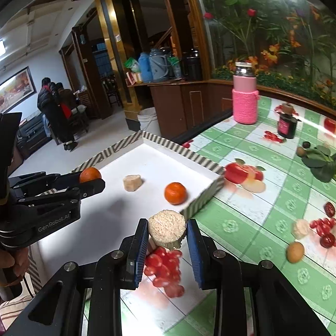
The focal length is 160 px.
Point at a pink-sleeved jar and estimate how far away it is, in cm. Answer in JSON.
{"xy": [244, 101], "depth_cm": 35.7}
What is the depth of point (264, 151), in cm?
30.8
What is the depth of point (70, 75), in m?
3.134
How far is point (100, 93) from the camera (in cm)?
299.4
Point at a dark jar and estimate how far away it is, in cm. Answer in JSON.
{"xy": [285, 125], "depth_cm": 31.2}
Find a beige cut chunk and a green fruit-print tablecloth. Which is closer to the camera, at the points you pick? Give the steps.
Beige cut chunk: at (167, 228), depth ~ 11.1 cm
Green fruit-print tablecloth: at (254, 207), depth ~ 21.7 cm
Compare the depths: 11.1 < 21.7
Closer to the camera: beige cut chunk
